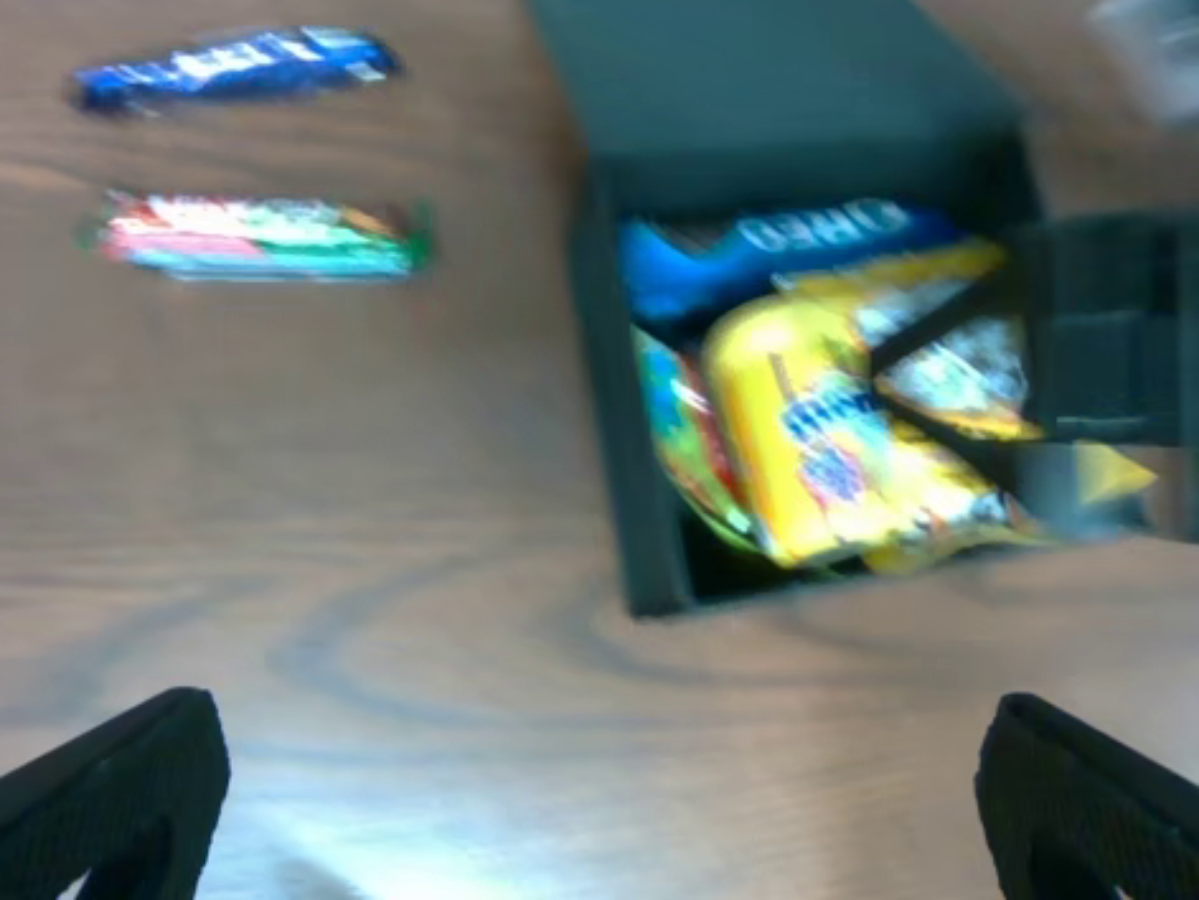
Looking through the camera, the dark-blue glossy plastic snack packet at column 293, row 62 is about 36.8 centimetres away.
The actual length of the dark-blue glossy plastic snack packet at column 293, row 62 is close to 13.5 centimetres.
